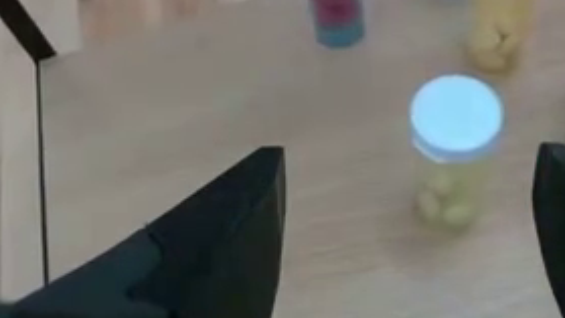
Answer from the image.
Should the camera pan right to bring the wide white cap at (456, 110) to the centre of the shot?

Yes

Where would the wide white cap at (456, 110) land, bottom or top, once the image is given a quarter-turn counterclockwise?

Top

